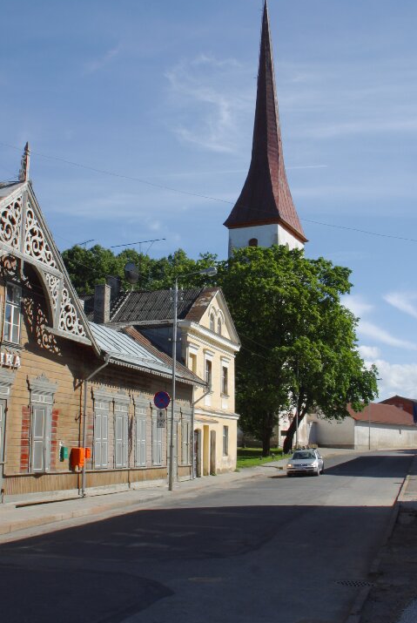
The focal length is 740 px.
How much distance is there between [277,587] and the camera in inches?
355

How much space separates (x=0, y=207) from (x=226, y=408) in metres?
24.5

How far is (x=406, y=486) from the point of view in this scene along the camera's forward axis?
2670 cm

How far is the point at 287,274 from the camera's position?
50.2 m

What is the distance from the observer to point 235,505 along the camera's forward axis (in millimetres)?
19806

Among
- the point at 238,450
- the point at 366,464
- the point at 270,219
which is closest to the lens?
the point at 366,464

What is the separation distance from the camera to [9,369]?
59.4 feet

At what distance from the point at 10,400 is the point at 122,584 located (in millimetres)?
10100

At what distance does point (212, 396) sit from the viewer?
37026 millimetres

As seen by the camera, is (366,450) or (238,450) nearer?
(238,450)

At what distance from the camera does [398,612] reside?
7.75 meters

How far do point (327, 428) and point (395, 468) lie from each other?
1504 inches

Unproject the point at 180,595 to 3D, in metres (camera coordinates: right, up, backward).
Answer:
(-0.31, -3.20, -8.33)

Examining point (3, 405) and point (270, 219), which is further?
point (270, 219)

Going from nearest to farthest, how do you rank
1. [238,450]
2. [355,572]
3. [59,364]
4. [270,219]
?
[355,572] < [59,364] < [238,450] < [270,219]

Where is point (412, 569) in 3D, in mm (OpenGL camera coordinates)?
(2860, -3619, -10440)

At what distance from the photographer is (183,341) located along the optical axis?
112 feet

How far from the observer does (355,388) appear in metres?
53.0

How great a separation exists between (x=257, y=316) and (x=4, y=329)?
31.3 m

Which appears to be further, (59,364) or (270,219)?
(270,219)

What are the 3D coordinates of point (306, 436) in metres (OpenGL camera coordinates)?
(9.27, -11.93, -70.39)

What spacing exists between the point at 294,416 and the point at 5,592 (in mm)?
48605

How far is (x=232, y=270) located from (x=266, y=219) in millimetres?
23424
